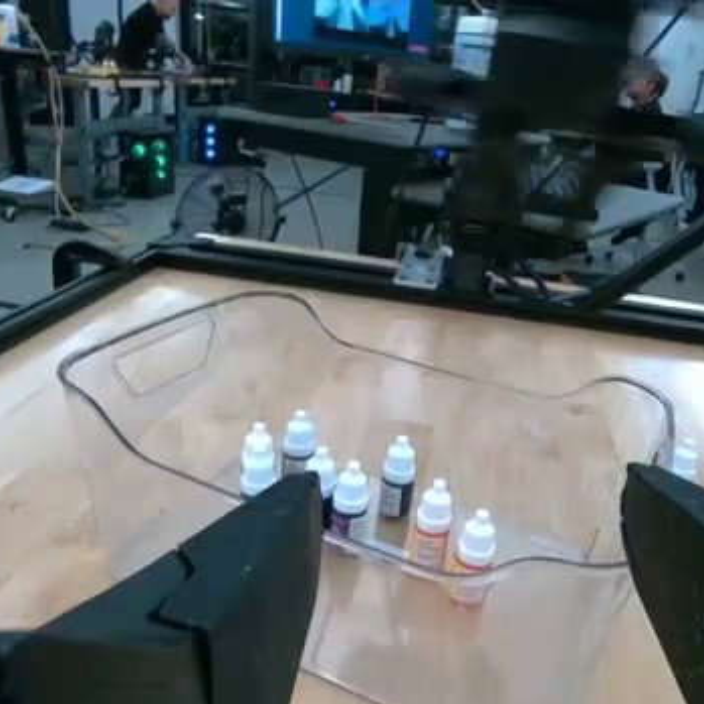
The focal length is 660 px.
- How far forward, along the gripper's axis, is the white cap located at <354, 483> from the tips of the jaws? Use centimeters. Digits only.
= 20.6
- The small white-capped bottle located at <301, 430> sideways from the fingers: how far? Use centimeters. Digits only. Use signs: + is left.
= +7.3
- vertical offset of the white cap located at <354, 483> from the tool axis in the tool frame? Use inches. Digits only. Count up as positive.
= -4.6
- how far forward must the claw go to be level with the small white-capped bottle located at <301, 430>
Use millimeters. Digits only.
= 252
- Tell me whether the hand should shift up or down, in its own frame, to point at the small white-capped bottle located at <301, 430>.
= down
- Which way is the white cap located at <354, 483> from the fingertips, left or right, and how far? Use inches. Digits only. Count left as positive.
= +1.5
